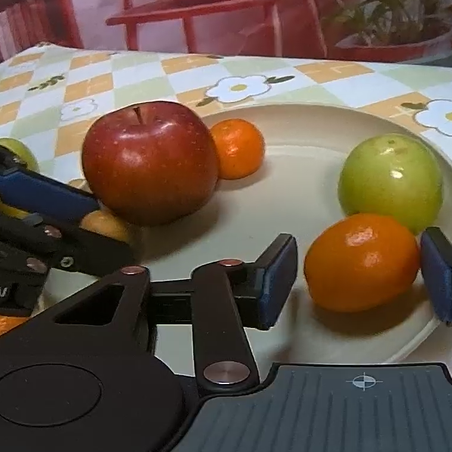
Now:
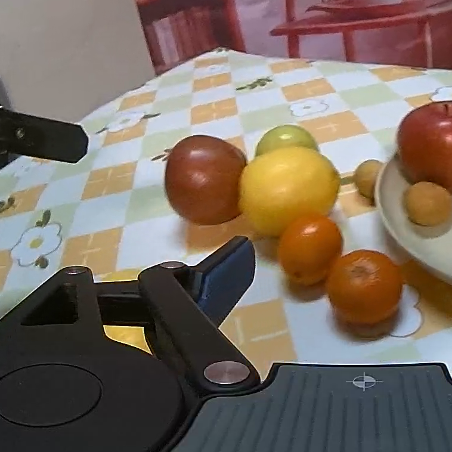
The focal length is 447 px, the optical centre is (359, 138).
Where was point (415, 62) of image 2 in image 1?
[262, 49]
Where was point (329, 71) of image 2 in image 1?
[119, 64]
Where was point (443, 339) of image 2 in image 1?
hidden
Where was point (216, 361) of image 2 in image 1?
on the gripper
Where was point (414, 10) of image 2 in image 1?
out of view
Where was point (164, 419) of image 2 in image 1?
on the gripper
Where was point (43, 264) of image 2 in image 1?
out of view
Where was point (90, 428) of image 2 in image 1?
on the gripper
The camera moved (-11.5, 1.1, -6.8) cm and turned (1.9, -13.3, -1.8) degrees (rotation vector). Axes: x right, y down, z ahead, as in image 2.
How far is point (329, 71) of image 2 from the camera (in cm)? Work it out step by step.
Same point in image 1: (119, 64)
Lens distortion: too large to triangulate
Depth by eye ~ 56.2 cm
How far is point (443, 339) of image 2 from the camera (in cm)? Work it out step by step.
Same point in image 1: hidden, so can't triangulate
Depth by eye ~ 19.9 cm
